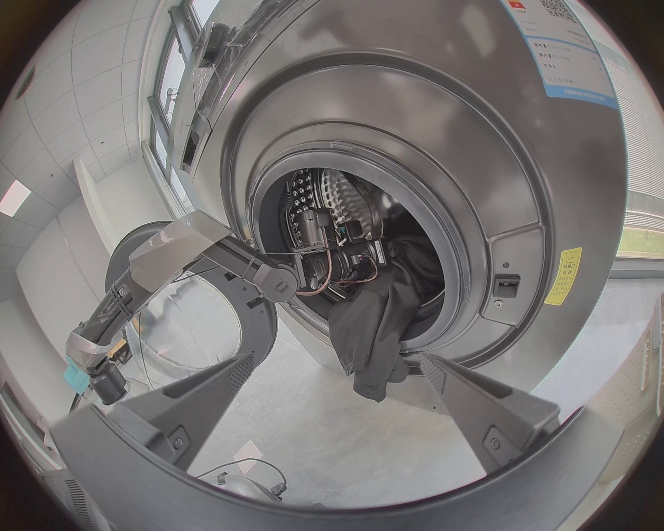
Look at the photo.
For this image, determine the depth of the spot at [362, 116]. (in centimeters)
10.3
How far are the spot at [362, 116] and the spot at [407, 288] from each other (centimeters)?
26.2
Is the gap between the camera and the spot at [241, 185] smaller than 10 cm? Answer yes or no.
No.
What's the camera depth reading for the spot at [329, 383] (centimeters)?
56.1
